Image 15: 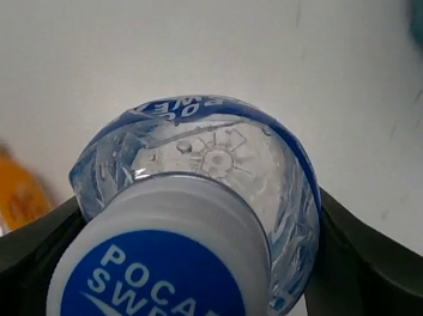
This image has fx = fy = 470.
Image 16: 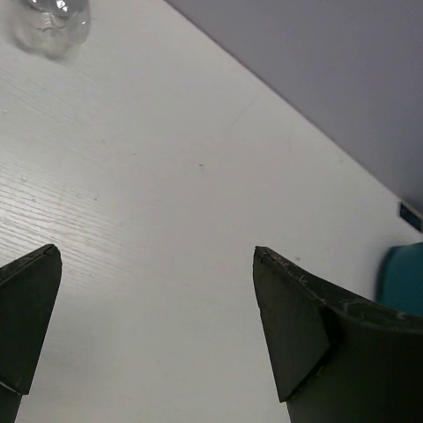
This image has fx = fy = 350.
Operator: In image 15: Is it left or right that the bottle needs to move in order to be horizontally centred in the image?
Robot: right
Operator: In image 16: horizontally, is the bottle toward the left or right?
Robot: left
